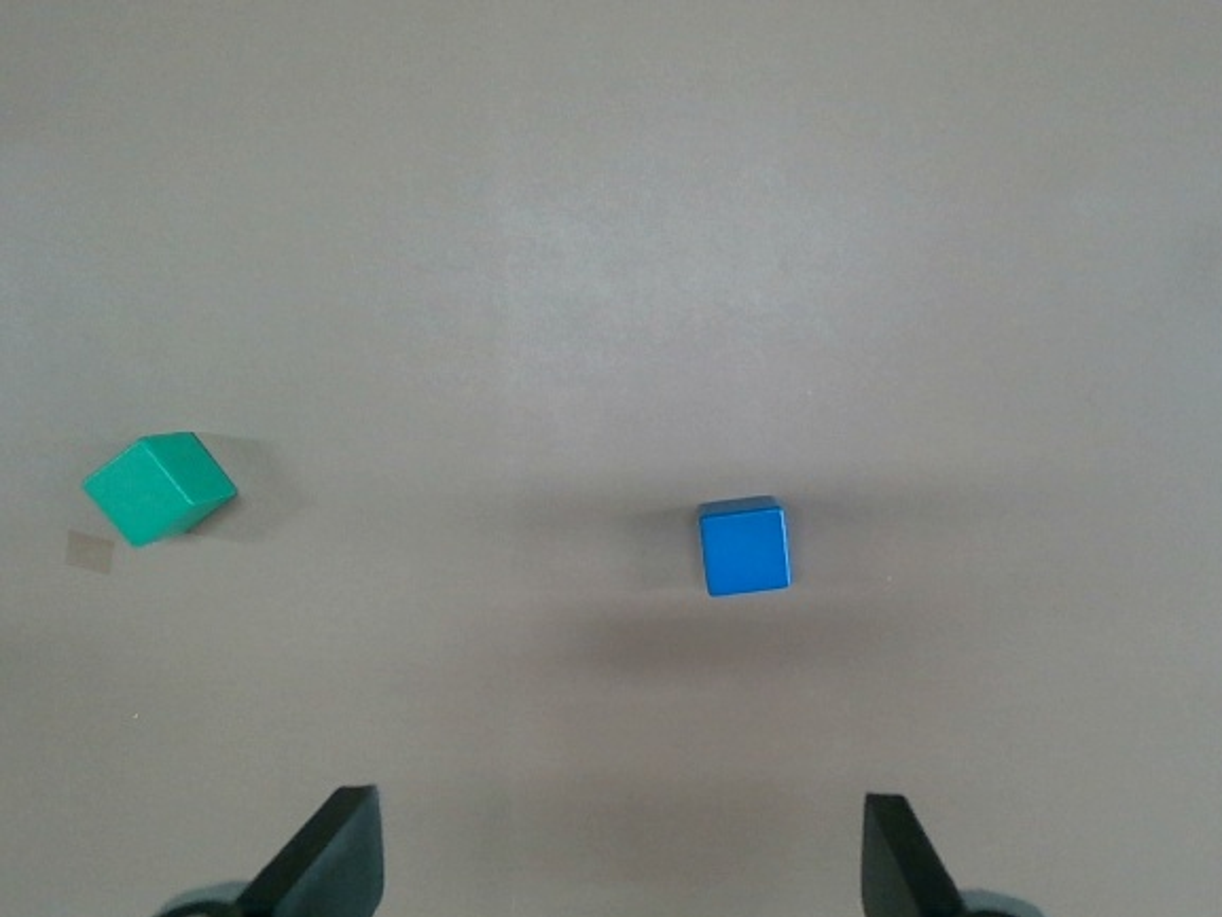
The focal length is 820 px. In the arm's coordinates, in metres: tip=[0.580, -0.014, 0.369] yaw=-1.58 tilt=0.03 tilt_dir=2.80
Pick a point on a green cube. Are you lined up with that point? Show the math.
Green cube: pixel (166, 481)
Going straight down, the gripper lands at: (666, 522)
Offset right in the image ≈ -0.292 m
Offset up in the image ≈ 0.037 m
Image right, in the arm's axes = (cos(yaw), sin(yaw)) = (cos(-1.58), sin(-1.58)) = (-0.009, -1.000)
Image up, in the arm's axes = (-sin(yaw), cos(yaw)) = (1.000, -0.009)
Move = offset right × image right + offset up × image up = -0.292 × (-0.009, -1.000) + 0.037 × (1.000, -0.009) = (0.040, 0.292) m
Goal = tip + move = (0.580, -0.014) + (0.040, 0.292) = (0.620, 0.278) m
Length of the move = √(0.040² + 0.292²) = 0.295 m
Lined up (within 0.02 m)? 0.295 ≥ 0.02, so no
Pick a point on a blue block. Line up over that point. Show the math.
Blue block: pixel (746, 549)
Going straight down, the gripper lands at: (666, 522)
Offset right in the image ≈ 0.048 m
Offset up in the image ≈ -0.009 m
Image right, in the arm's axes = (cos(yaw), sin(yaw)) = (cos(-1.58), sin(-1.58)) = (-0.009, -1.000)
Image up, in the arm's axes = (-sin(yaw), cos(yaw)) = (1.000, -0.009)
Move = offset right × image right + offset up × image up = 0.048 × (-0.009, -1.000) + (-0.009) × (1.000, -0.009) = (-0.009, -0.048) m
Goal = tip + move = (0.580, -0.014) + (-0.009, -0.048) = (0.571, -0.062) m
Length of the move = √((-0.009)² + (-0.048)²) = 0.049 m
Lined up already (within 0.02 m)? 0.049 ≥ 0.02, so no
